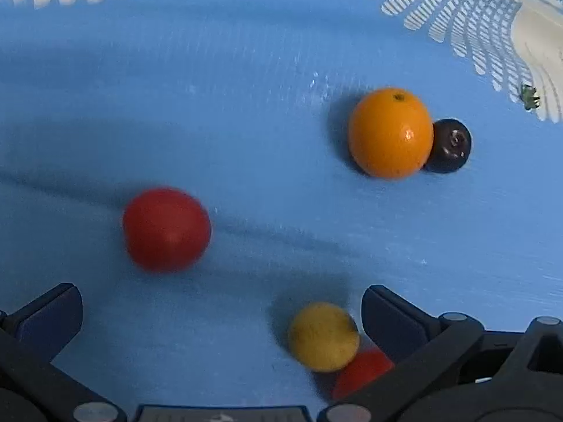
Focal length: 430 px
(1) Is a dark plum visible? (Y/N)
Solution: Y
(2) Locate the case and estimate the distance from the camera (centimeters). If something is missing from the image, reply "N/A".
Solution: N/A
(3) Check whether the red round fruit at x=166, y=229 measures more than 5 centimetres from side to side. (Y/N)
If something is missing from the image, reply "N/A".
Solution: N
